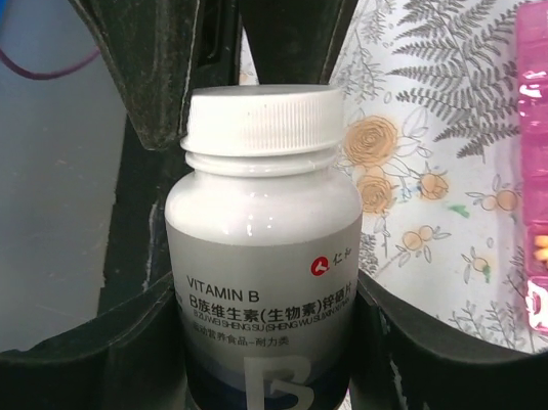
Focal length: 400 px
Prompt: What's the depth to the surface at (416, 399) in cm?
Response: 6.6 cm

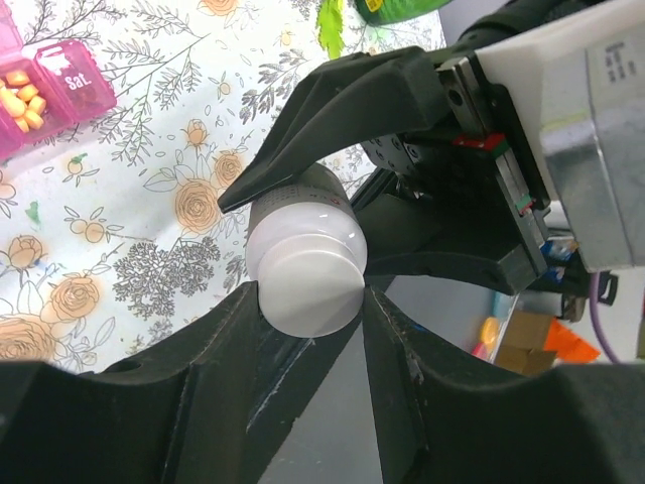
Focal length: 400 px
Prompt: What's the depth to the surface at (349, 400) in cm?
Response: 47.3 cm

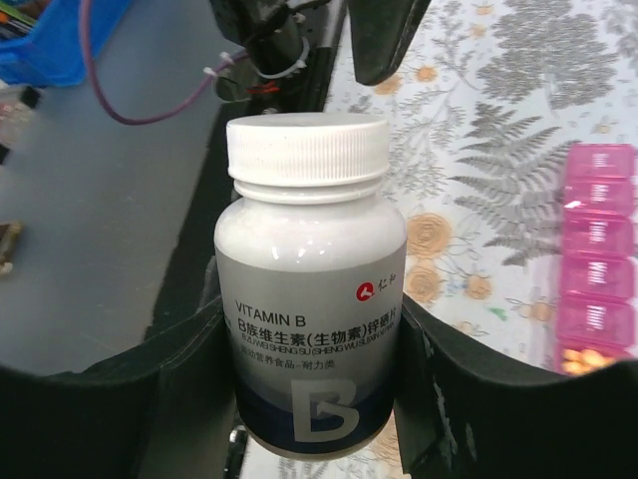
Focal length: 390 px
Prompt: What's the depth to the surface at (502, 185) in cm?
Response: 30.9 cm

